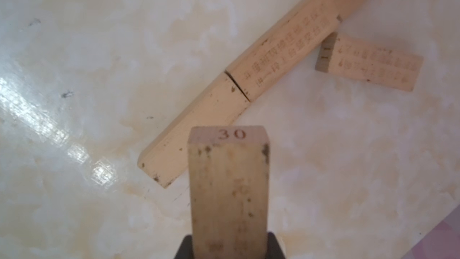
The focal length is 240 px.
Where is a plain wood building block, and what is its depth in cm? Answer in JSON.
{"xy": [221, 102], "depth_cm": 14.9}
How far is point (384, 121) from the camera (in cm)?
20.0
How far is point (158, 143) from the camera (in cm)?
14.9
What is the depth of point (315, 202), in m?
0.205
